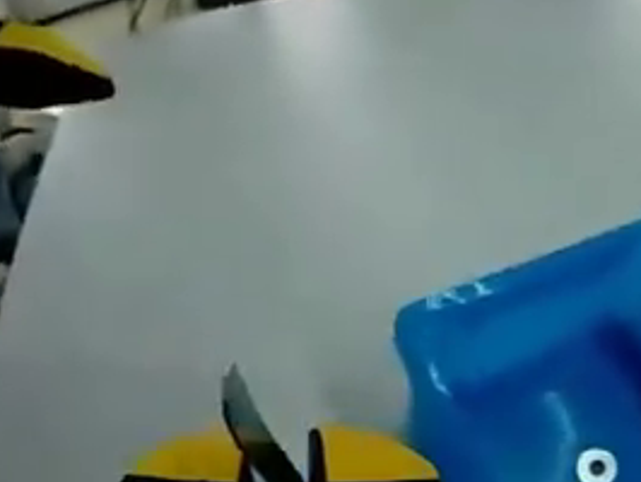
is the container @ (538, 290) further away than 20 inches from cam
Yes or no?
No
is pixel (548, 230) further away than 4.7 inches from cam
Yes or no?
Yes
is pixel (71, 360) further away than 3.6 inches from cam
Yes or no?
Yes
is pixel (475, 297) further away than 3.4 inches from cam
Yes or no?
Yes
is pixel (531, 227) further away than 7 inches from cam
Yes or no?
Yes
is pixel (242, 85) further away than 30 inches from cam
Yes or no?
No
